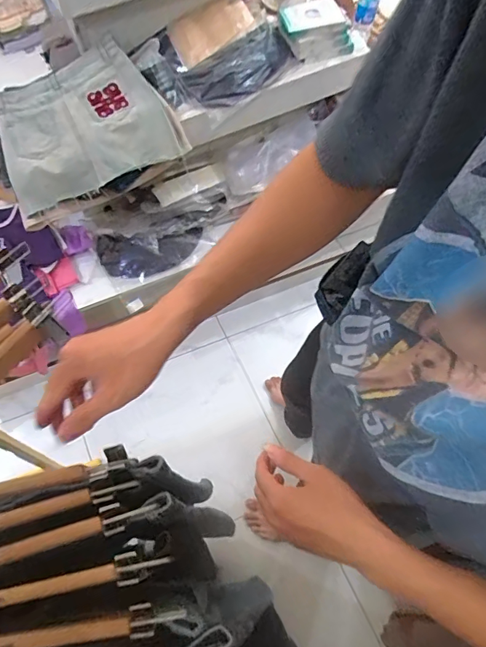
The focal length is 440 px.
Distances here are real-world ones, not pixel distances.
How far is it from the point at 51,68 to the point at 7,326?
1.01 metres

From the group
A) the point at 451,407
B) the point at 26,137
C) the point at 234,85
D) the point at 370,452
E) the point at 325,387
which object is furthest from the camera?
the point at 234,85

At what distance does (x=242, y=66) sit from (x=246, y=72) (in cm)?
1.5

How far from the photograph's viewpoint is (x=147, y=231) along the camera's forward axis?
130.9cm

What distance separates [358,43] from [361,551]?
1356 mm

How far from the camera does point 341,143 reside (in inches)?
14.67

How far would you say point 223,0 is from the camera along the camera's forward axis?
1.29 m

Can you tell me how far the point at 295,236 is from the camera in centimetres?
42.6

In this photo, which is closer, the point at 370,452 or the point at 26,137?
the point at 370,452

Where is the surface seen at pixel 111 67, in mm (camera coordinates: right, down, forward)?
(-342, -636, 1156)

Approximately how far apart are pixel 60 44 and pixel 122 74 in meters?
0.23

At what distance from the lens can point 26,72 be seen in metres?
1.34

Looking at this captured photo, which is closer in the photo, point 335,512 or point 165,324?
point 165,324

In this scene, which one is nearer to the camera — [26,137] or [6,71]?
[26,137]

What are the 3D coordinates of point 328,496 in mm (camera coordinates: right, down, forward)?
(80, 170, 414)

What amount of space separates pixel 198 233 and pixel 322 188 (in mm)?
980

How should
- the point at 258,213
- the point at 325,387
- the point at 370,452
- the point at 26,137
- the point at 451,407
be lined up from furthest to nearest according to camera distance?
1. the point at 26,137
2. the point at 325,387
3. the point at 370,452
4. the point at 258,213
5. the point at 451,407

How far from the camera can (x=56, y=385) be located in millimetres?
370

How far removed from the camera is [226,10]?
128.8 cm

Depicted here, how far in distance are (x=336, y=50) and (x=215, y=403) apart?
1.09 meters

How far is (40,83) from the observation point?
1138 mm

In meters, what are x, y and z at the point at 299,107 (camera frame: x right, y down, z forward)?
(0.154, -0.618, 1.385)

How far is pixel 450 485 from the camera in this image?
1.281ft
